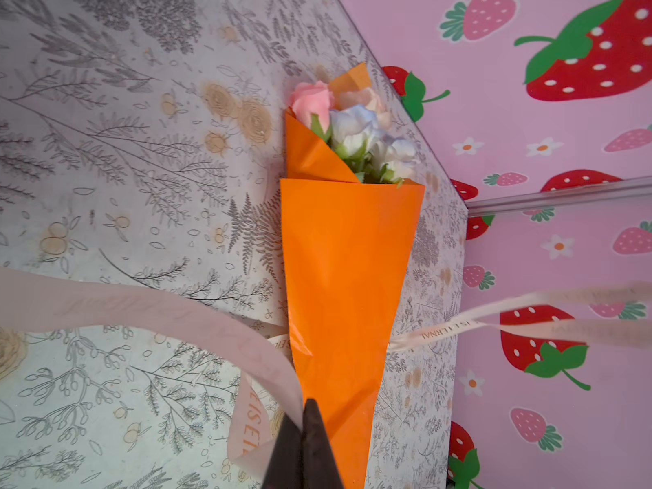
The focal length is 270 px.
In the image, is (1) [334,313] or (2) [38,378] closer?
(2) [38,378]

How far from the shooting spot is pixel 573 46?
0.463 meters

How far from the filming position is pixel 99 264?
181mm

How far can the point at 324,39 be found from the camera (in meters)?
0.382

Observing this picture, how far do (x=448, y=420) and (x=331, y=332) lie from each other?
1.871 ft

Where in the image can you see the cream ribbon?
(92, 300)

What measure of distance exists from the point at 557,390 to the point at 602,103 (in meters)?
0.564

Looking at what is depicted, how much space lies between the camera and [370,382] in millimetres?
392

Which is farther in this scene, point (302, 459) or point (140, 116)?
point (140, 116)

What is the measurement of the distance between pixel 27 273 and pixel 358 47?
0.476m

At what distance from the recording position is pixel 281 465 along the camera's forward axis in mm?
62

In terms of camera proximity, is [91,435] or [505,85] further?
[505,85]

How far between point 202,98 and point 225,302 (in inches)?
6.98

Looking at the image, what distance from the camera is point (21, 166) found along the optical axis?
0.507ft

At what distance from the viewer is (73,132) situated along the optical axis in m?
0.174

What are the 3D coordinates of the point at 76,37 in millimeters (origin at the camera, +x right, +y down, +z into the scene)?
(-171, -133, 179)

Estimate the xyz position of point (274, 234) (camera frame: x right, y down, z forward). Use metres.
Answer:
(-0.059, -0.009, 0.303)

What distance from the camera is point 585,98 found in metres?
0.536
